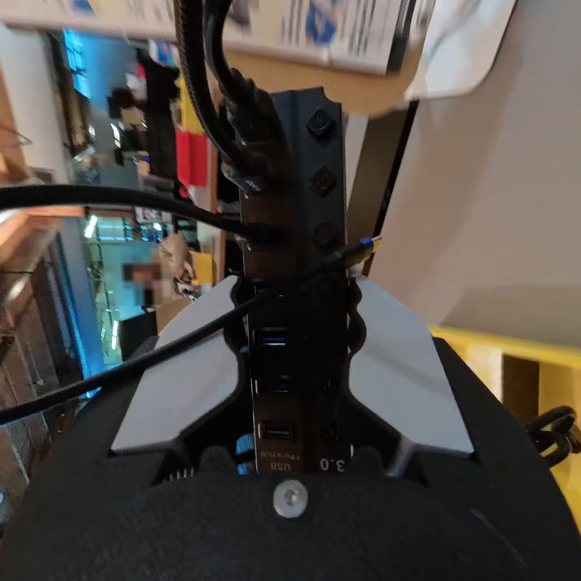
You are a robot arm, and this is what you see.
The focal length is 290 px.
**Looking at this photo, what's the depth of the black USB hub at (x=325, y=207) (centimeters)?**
Roughly 11.7 cm.

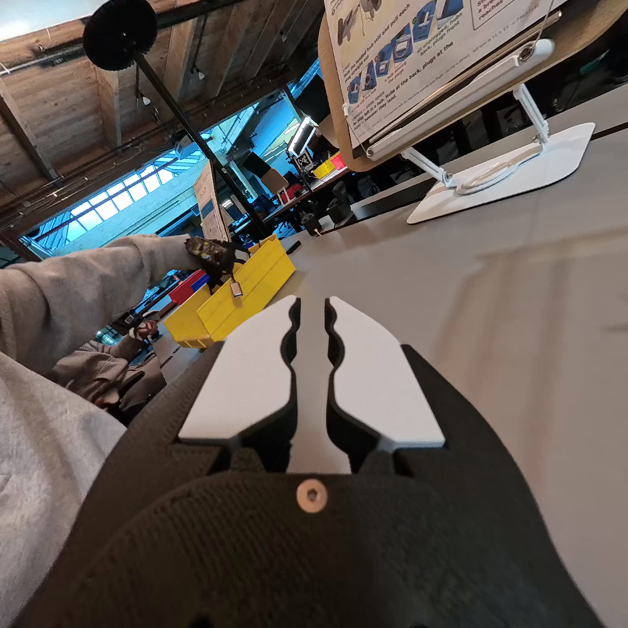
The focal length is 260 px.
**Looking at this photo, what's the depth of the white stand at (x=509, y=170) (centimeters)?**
Roughly 38.7 cm.

